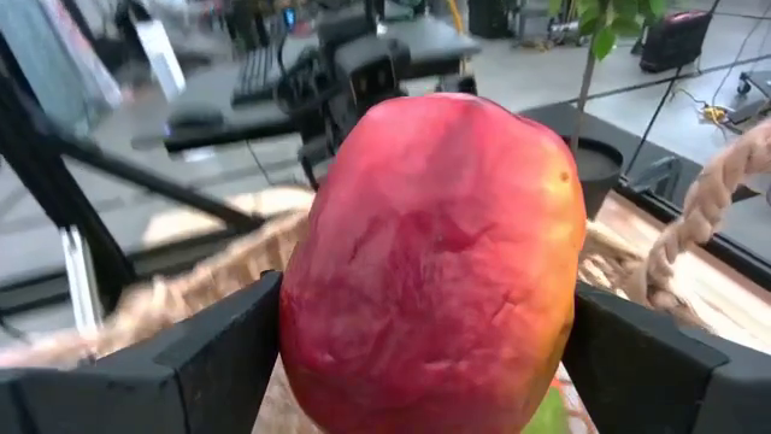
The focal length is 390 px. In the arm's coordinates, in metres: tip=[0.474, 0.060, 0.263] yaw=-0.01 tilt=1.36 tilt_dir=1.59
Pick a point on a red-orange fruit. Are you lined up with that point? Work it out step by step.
Red-orange fruit: pixel (435, 261)
Spot straight below the gripper: (420, 286)
Gap right in the image ≈ 0.003 m
Gap up in the image ≈ -0.021 m, ignoring height (the point only appears above the landing spot because of the viewpoint)
Image right, in the arm's axes = (cos(yaw), sin(yaw)) = (cos(-0.01), sin(-0.01)) = (1.000, -0.010)
Image up, in the arm's axes = (-sin(yaw), cos(yaw)) = (0.010, 1.000)
Move = gap right × image right + gap up × image up = 0.003 × (1.000, -0.010) + (-0.021) × (0.010, 1.000) = (0.003, -0.021) m
Goal = tip + move = (0.474, 0.060) + (0.003, -0.021) = (0.477, 0.039) m
Distance to move = √(0.003² + (-0.021)²) = 0.021 m
Lined up (within 0.02 m)? 0.021 ≥ 0.02, so no
